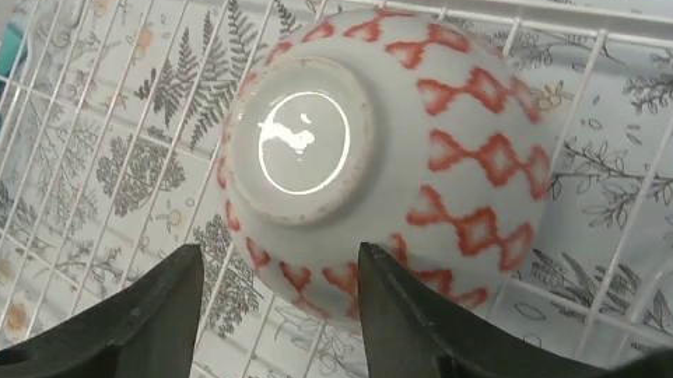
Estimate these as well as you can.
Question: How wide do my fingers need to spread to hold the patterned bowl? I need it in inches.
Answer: 3.9

